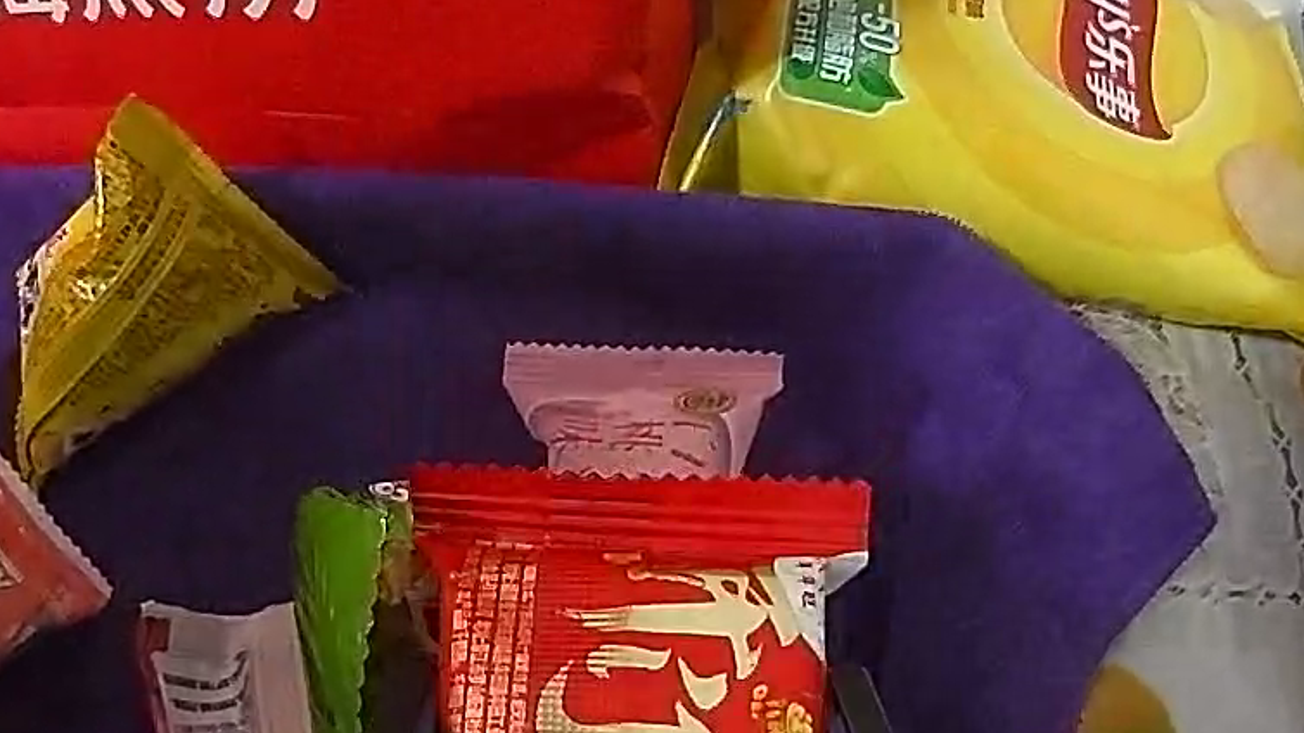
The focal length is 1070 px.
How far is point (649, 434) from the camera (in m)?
0.200
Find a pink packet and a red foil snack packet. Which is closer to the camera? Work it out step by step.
Pink packet: pixel (604, 408), depth ≈ 20.3 cm
Red foil snack packet: pixel (632, 688), depth ≈ 10.5 cm
Depths: 10.5 < 20.3
Answer: red foil snack packet
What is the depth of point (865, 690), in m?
0.106
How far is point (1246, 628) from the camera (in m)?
0.197
